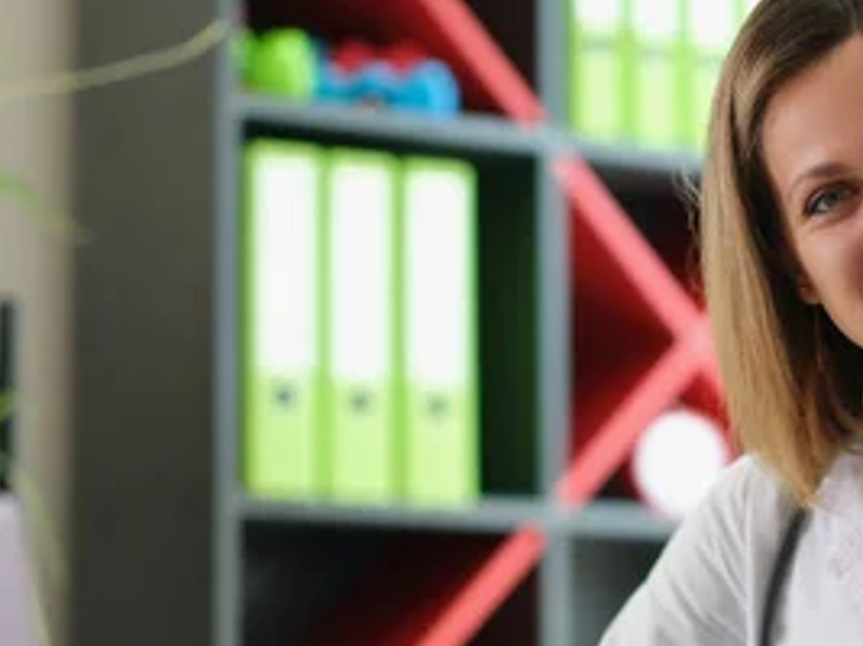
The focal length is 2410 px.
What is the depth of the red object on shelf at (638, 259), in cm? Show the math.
Endpoints: (557, 157), (699, 341)
Real size ≈ 28.9 cm
Size in the image = √((699 − 557)² + (341 − 157)²) = 232 px
Distance = focal length × real size ÷ size in the image = 2410 × 28.9 ÷ 232 = 300.2 cm
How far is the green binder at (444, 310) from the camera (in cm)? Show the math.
Endpoints: (438, 157), (440, 505)
Real size ≈ 39.8 cm
Size in the image = √((440 − 438)² + (505 − 157)²) = 348 px
Distance = focal length × real size ÷ size in the image = 2410 × 39.8 ÷ 348 = 275.6 cm
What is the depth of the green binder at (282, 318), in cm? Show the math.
Endpoints: (282, 140), (282, 499)
Real size ≈ 39.7 cm
Size in the image = 499 − 140 = 359 px
Distance = focal length × real size ÷ size in the image = 2410 × 39.7 ÷ 359 = 266.5 cm
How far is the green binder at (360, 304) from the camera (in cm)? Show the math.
Endpoints: (360, 150), (360, 501)
Real size ≈ 39.5 cm
Size in the image = 501 − 150 = 351 px
Distance = focal length × real size ÷ size in the image = 2410 × 39.5 ÷ 351 = 271.2 cm
